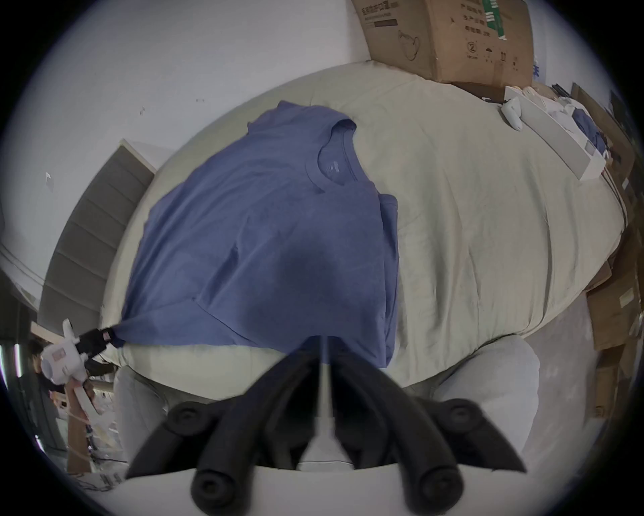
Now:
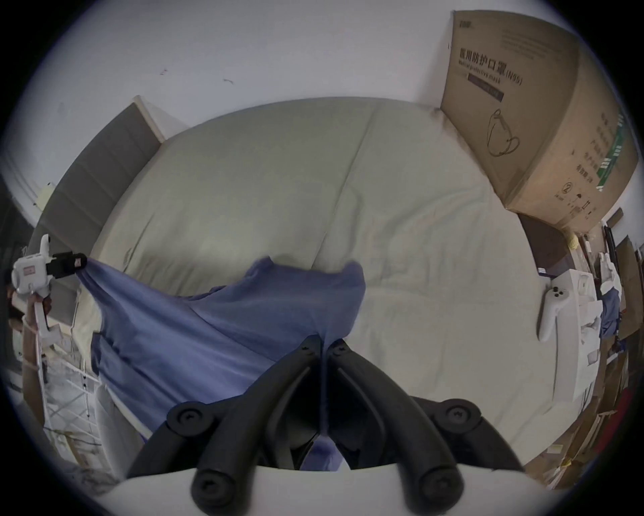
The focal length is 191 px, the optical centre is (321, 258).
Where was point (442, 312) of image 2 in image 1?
[408, 120]
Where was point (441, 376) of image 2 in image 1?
[436, 146]
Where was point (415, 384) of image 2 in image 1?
[416, 152]
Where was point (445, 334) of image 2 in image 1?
[419, 127]
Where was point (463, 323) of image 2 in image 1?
[430, 122]
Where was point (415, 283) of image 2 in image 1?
[379, 116]
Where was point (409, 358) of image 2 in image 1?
[399, 142]
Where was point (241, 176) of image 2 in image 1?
[236, 135]
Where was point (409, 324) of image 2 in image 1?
[386, 129]
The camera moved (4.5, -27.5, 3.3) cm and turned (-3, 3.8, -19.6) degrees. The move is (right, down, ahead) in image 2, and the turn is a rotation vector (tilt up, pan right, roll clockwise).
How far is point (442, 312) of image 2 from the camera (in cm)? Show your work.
Match in image 1: (408, 120)
Lens distortion: too large to triangulate
Depth ≈ 23.1 cm
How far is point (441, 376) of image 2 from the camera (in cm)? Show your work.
Match in image 1: (436, 146)
Lens distortion: too large to triangulate
Depth ≈ 19.3 cm
